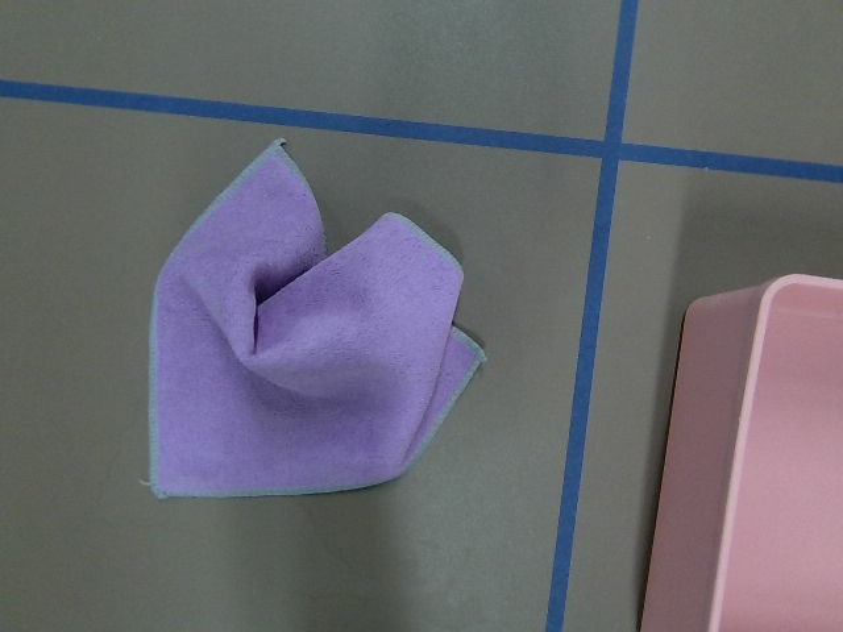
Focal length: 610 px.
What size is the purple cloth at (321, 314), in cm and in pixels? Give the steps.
True span ≈ 20.5 cm
Endpoints: (200, 495), (390, 213)
Span in pixels = √((390 - 200)² + (495 - 213)²) = 340 px
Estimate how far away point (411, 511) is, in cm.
37.0
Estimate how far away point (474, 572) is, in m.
0.369
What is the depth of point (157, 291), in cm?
35.8
